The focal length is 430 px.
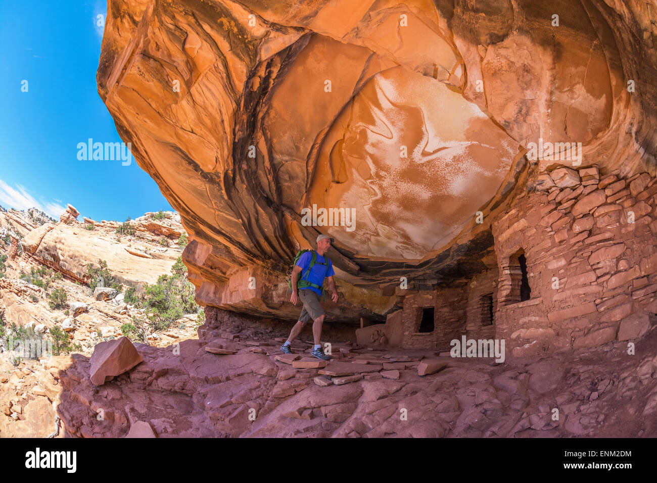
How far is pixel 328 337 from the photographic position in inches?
362

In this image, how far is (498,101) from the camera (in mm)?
3609

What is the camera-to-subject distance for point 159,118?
4520 millimetres

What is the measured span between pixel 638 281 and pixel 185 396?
3.76m

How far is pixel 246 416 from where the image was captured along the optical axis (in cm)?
343

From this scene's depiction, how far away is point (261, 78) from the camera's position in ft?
13.4

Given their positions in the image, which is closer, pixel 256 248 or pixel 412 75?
pixel 412 75

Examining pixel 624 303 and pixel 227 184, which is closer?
pixel 624 303

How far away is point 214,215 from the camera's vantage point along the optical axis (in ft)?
20.0

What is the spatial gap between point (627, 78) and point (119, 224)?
26637 millimetres

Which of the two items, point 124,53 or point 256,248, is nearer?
point 124,53

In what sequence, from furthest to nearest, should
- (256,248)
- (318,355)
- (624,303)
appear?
(256,248) → (318,355) → (624,303)

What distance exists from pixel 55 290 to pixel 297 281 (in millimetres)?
17297

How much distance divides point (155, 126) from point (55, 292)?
16361mm

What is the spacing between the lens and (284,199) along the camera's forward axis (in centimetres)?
584

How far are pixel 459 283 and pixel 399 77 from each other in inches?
159

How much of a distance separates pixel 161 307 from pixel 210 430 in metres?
15.7

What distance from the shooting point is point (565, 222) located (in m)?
3.66

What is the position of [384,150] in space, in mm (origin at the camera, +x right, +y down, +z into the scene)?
(641, -1041, 4898)

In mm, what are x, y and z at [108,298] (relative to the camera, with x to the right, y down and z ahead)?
(-9537, 2469, 18547)

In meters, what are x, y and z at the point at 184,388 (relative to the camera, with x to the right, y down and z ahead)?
(-1.34, 1.37, 3.98)

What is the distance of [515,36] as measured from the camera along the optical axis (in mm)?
3207

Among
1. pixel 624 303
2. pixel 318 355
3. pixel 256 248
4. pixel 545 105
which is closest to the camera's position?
pixel 624 303
